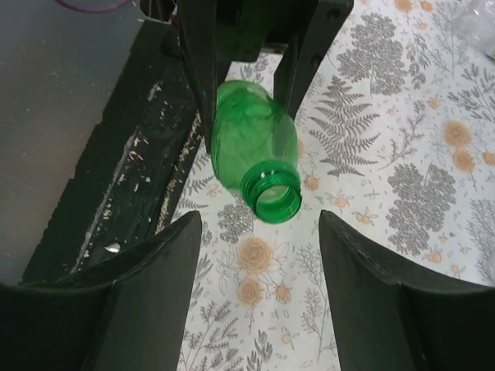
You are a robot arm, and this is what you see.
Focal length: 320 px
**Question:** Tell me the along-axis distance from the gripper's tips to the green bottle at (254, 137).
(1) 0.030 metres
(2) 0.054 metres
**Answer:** 2

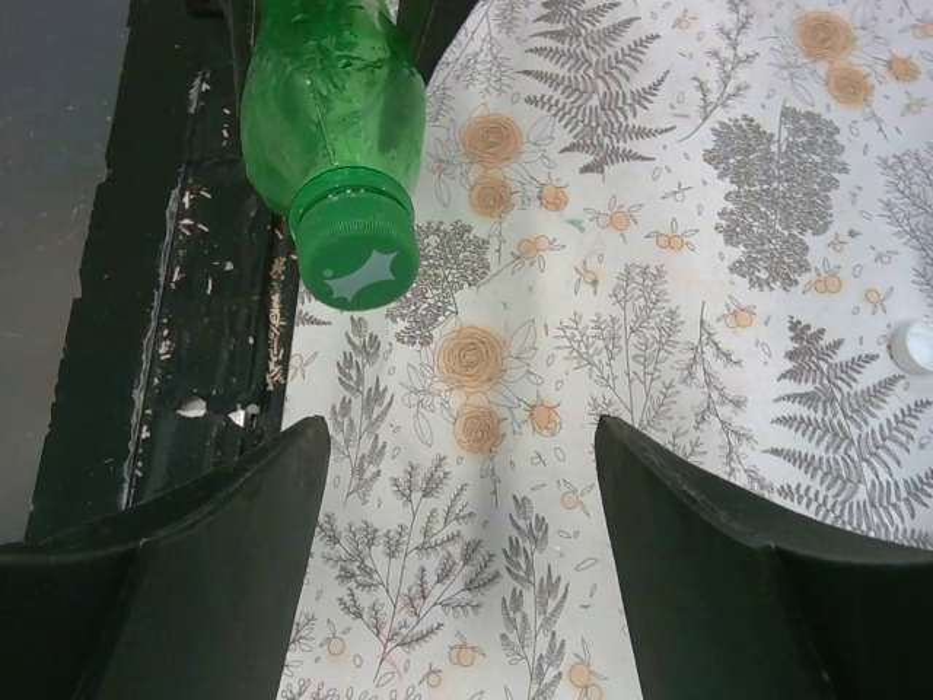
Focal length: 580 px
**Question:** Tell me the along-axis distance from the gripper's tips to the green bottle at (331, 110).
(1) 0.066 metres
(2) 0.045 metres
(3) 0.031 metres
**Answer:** 1

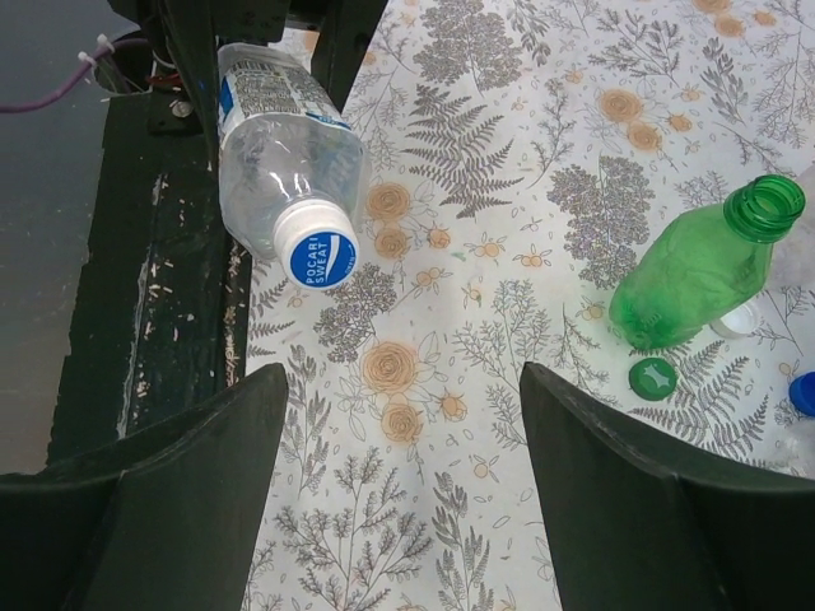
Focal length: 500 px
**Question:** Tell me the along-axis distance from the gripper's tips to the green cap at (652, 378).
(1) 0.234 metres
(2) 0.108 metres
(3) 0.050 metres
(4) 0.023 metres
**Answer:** 2

